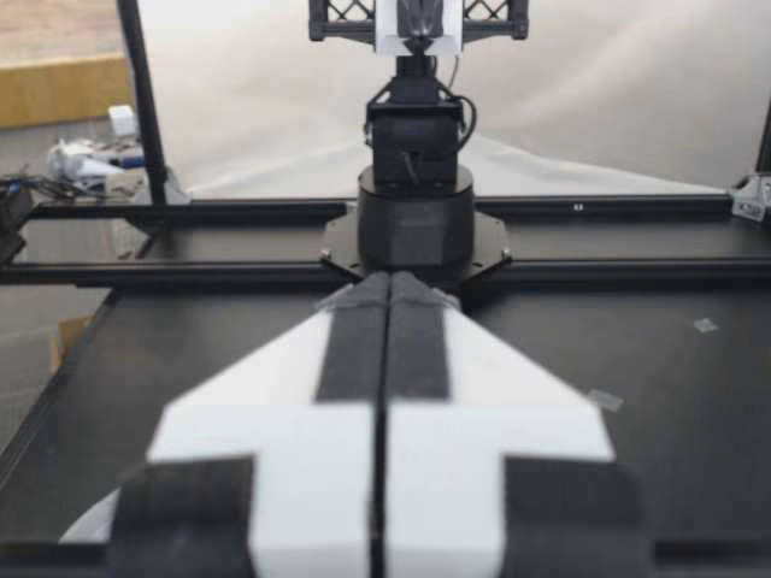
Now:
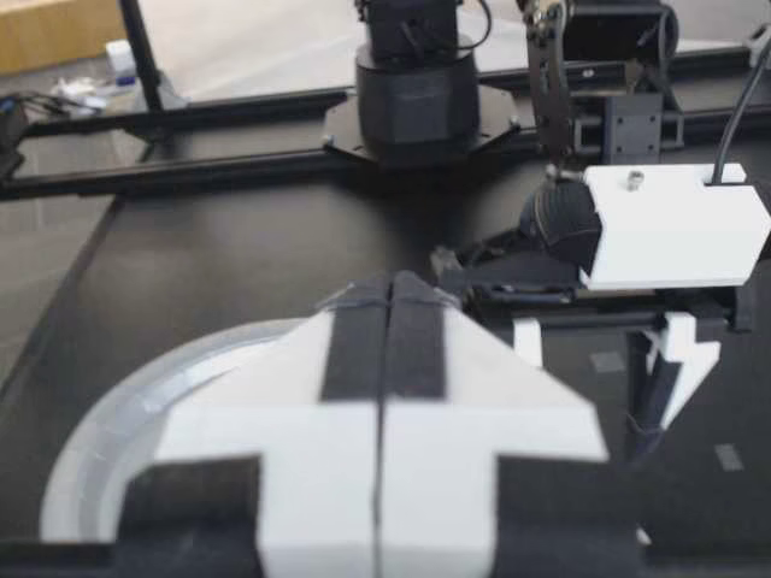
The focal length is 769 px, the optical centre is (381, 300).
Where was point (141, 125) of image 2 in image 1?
[143, 217]
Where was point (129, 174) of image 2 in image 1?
[129, 269]
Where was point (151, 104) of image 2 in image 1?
[155, 198]
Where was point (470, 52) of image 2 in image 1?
[469, 186]
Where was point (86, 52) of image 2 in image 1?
[88, 113]
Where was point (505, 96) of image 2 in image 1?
[498, 225]
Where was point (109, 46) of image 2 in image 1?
[112, 109]
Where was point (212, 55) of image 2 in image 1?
[219, 155]
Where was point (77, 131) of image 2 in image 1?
[79, 217]
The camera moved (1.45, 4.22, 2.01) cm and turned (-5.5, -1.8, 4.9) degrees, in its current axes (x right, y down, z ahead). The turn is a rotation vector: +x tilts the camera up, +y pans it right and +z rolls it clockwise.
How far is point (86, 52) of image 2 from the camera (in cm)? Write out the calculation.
Same point in image 1: (88, 113)
Lens distortion: small
Without the rotation = (88, 113) rotated by (5.5, 1.8, -4.9) degrees = (90, 61)
Parallax in y = 61 - 52 = 9 px, too small to triangulate
Depth by eye ≈ 366.3 cm
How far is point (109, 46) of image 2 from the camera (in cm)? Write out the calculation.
Same point in image 1: (112, 109)
Lens distortion: small
Without the rotation = (112, 109) rotated by (5.5, 1.8, -4.9) degrees = (113, 55)
Parallax in y = 55 - 46 = 9 px, too small to triangulate
Depth by eye ≈ 355.2 cm
